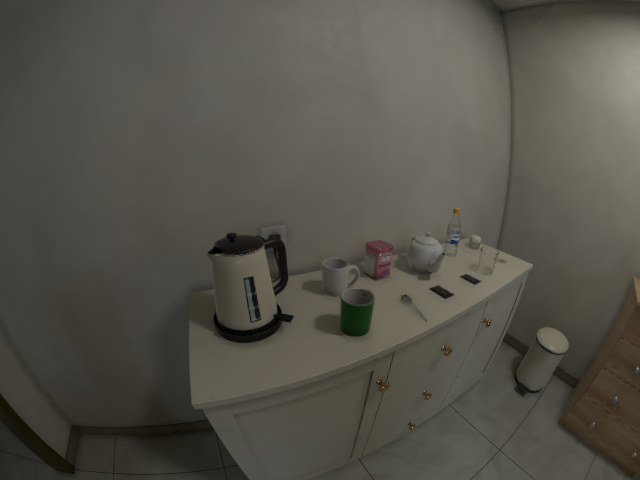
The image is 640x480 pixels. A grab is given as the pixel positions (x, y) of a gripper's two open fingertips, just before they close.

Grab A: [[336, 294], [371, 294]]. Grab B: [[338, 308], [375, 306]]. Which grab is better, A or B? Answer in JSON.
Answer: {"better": "B", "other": "misses"}

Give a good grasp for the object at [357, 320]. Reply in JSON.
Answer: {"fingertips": [[338, 305], [375, 308]]}

